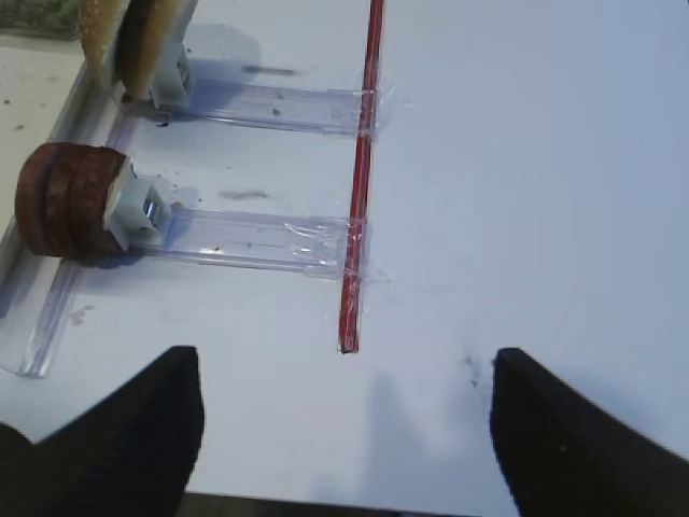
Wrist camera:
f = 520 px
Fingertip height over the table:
6.6 inches
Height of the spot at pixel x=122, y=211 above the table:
1.7 inches
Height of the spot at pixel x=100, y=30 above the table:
3.5 inches
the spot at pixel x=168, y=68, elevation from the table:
1.6 inches
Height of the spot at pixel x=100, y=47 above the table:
3.2 inches
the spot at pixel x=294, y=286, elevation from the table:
0.0 inches
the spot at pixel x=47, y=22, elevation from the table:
0.7 inches
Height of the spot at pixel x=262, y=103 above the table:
0.0 inches
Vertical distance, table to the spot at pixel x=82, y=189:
2.3 inches
